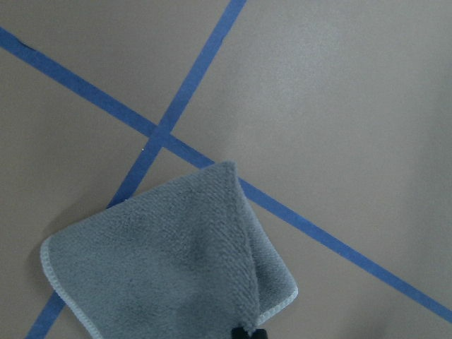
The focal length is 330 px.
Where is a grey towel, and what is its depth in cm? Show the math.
Position in the image: (170, 268)
Edge pixels: (77, 317), (265, 233)
Apparent size = sqrt((265 - 77)**2 + (317 - 233)**2) = 206 px
Real size ~ 13.2 cm
Distance from the camera = focal length * real size / apparent size = 330 * 13.2 / 206 = 21.1 cm
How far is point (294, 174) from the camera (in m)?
0.257
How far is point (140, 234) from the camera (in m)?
0.207
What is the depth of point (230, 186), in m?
0.206
